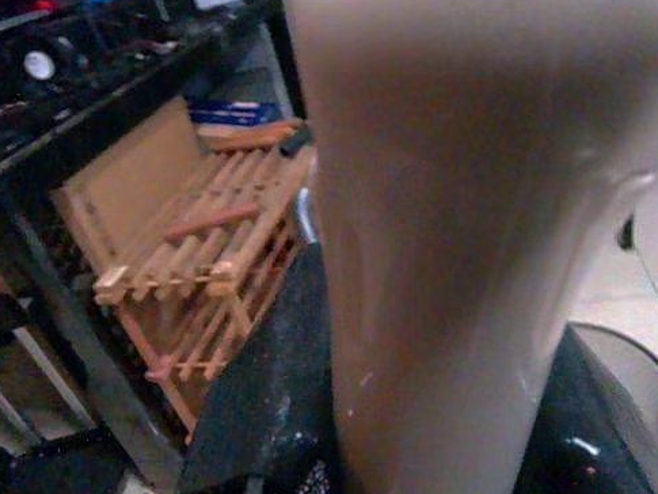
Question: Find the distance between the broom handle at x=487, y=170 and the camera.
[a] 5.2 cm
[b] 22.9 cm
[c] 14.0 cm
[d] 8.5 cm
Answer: a

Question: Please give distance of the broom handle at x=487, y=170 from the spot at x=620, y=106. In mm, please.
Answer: 14 mm

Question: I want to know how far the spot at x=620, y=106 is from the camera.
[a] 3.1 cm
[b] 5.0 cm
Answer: b

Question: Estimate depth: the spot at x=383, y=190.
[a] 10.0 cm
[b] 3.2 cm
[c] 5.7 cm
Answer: c

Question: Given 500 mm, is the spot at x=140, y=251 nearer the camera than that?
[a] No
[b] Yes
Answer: a

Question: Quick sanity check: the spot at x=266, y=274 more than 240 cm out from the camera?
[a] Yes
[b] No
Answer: b

